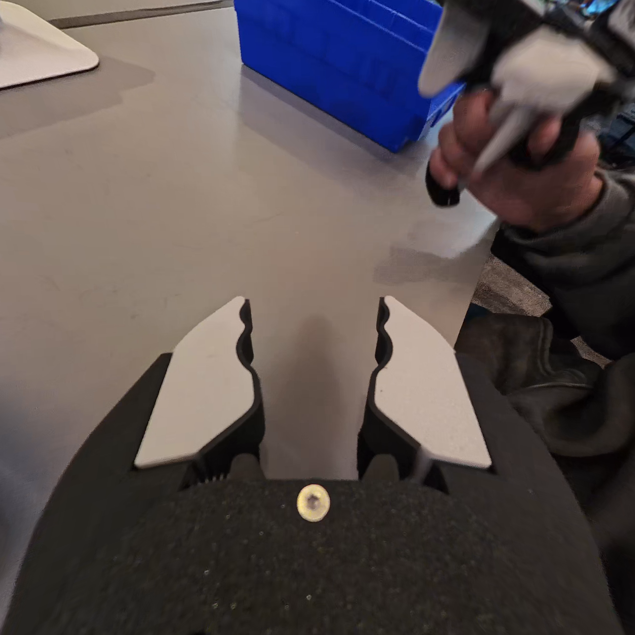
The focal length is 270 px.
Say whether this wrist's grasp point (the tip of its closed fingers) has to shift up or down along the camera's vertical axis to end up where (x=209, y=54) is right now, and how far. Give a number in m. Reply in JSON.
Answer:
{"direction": "up", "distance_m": 0.363}

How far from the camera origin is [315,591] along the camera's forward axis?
3.9 centimetres

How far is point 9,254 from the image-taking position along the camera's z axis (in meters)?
0.18

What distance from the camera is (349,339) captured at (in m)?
0.21

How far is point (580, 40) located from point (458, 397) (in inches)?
9.27

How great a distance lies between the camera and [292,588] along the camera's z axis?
4.0cm

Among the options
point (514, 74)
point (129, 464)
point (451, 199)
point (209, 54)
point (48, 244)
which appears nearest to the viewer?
point (129, 464)

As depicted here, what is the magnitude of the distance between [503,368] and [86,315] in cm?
38.9

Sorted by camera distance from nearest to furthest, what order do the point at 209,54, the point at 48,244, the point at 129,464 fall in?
the point at 129,464
the point at 48,244
the point at 209,54

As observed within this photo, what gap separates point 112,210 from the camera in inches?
8.64

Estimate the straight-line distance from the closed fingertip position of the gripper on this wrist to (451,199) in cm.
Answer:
18.8

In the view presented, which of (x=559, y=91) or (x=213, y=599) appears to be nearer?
(x=213, y=599)

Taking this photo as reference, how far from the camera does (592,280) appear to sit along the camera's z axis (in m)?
0.28

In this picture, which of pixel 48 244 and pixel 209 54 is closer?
pixel 48 244

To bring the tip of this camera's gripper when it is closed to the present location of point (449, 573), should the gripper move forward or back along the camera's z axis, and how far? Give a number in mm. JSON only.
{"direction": "back", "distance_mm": 102}

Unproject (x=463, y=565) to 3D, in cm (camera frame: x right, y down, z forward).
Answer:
(2.3, 3.9, 4.2)

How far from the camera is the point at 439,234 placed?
0.981ft

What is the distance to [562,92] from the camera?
0.414 ft

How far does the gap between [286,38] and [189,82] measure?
0.13 metres

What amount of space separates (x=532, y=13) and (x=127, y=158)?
0.32 meters

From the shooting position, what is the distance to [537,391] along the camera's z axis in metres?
0.25

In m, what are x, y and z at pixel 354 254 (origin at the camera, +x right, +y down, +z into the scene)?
(0.035, -0.061, 0.256)

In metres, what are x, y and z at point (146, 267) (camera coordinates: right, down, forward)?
(-0.130, -0.038, 0.202)

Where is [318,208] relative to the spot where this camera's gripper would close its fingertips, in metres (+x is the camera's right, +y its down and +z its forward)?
(0.002, -0.103, 0.132)

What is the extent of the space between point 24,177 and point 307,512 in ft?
1.06

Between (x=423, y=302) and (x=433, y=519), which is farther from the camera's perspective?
(x=423, y=302)

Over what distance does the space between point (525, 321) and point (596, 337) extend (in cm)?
7.0
